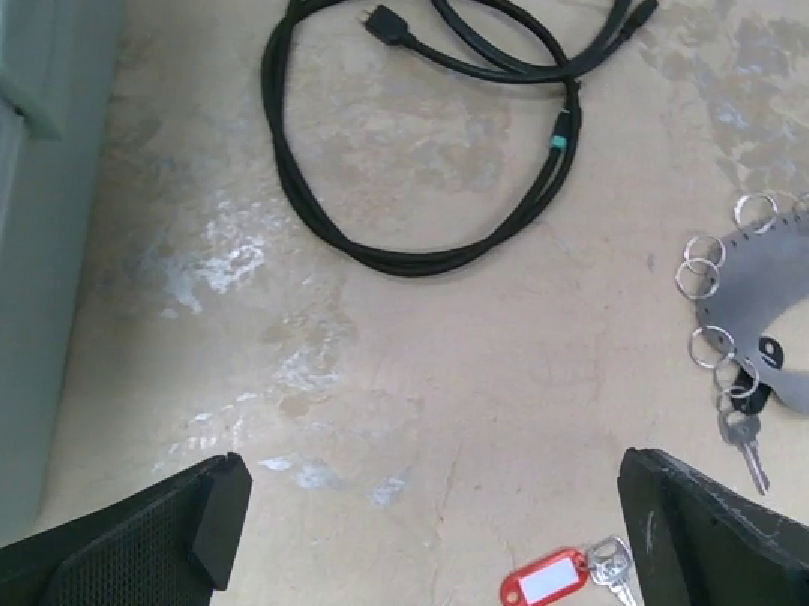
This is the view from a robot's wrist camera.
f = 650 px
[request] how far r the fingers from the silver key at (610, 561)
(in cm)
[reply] around 23 cm
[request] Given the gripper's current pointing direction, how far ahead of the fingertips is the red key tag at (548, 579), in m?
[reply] around 0.05 m
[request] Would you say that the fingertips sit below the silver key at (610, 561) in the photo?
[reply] no
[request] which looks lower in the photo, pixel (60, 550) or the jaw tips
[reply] pixel (60, 550)
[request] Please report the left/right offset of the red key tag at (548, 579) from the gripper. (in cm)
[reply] 5 cm to the right
